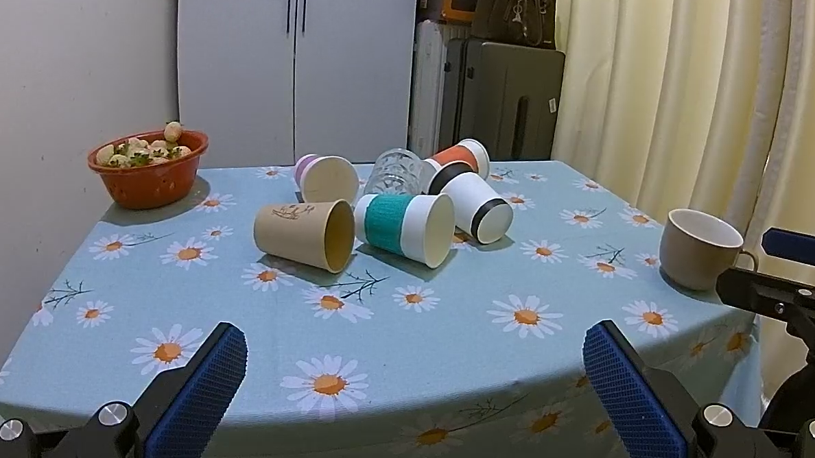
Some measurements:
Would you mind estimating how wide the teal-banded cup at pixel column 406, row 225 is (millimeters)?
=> 62 millimeters
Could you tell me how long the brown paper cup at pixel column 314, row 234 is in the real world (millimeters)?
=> 103 millimeters
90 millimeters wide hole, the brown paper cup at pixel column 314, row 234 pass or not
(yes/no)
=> yes
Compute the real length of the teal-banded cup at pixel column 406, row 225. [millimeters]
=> 102 millimeters
